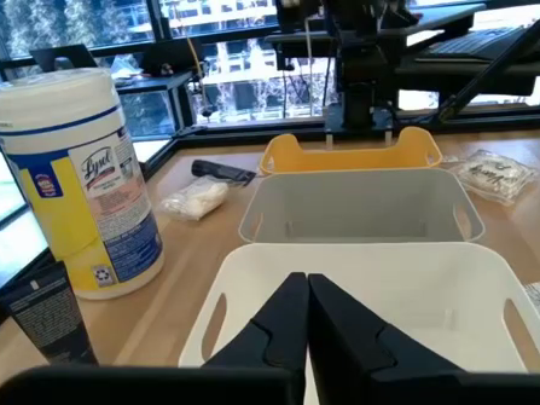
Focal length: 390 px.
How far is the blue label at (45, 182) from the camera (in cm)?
32.5
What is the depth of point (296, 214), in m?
0.43
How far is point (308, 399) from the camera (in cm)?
26.8
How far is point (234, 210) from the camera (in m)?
0.54
